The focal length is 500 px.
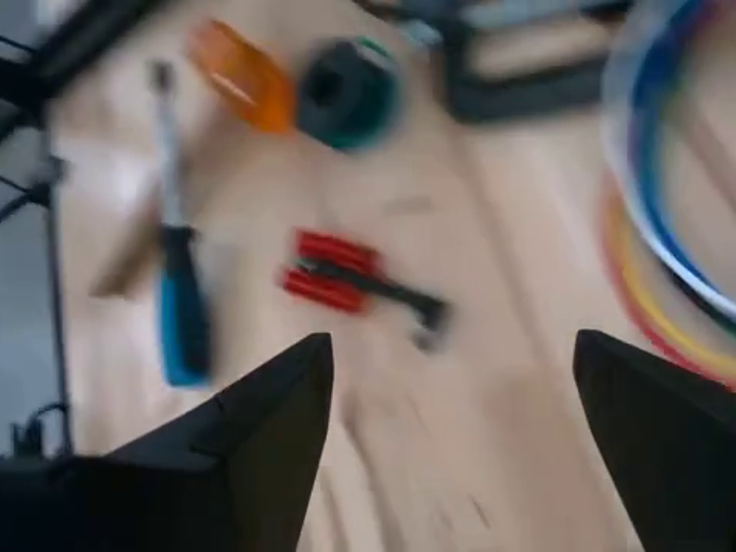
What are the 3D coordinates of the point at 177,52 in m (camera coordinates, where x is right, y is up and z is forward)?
(-0.185, 0.217, 0.493)

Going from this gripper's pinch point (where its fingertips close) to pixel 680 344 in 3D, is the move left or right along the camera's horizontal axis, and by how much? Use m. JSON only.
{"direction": "right", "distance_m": 0.123}

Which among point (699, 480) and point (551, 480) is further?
point (551, 480)

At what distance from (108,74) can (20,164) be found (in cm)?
16.2

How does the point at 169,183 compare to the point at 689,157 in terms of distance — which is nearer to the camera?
the point at 689,157

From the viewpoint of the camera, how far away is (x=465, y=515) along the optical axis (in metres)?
0.272

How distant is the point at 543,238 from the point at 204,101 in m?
0.294

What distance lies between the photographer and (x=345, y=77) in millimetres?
328

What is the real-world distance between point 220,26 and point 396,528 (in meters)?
0.385

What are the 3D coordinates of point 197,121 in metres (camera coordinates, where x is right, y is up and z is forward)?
(-0.138, 0.125, 0.412)

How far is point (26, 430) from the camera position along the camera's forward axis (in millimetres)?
445

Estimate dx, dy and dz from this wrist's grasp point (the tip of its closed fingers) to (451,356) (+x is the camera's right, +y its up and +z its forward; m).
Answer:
(0.032, -0.030, 0.185)

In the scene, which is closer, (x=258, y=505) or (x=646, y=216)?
(x=258, y=505)

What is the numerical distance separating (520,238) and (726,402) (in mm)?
224

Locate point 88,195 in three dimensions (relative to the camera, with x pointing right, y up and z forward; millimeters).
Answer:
(-282, 82, 520)

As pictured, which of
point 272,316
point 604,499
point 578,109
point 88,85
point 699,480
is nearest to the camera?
point 699,480

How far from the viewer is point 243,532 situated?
6.3 centimetres

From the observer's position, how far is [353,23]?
1.259 ft

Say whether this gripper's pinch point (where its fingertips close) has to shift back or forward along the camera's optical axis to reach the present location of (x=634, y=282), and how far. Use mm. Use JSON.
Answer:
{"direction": "forward", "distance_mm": 133}

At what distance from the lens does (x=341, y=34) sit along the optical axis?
1.273 feet

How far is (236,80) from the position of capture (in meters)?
0.376

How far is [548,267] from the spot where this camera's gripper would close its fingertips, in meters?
0.187

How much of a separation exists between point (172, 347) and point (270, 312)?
0.076 meters

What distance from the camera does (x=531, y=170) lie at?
0.948 ft

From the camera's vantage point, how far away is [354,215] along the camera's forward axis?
0.349 metres

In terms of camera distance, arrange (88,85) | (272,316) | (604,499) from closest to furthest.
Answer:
(604,499), (272,316), (88,85)
